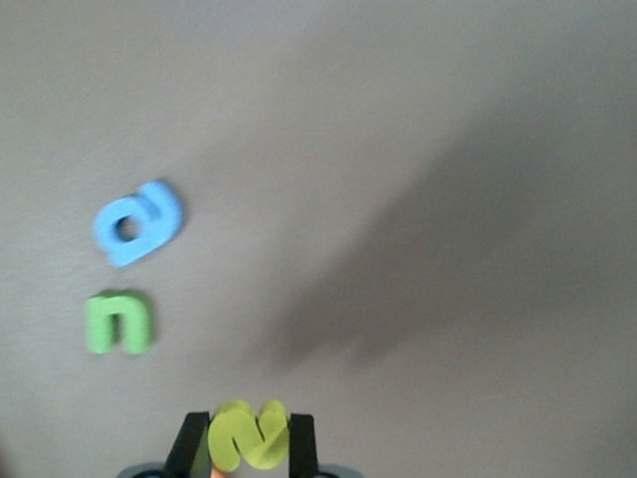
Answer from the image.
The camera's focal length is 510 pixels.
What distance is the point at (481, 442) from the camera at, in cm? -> Roughly 22.4cm.
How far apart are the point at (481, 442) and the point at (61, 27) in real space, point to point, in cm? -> The distance is about 24.2cm.
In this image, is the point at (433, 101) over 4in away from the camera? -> yes
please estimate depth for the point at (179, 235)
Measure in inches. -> Around 8.0in.
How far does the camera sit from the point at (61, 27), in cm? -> I'd estimate 19.2cm.
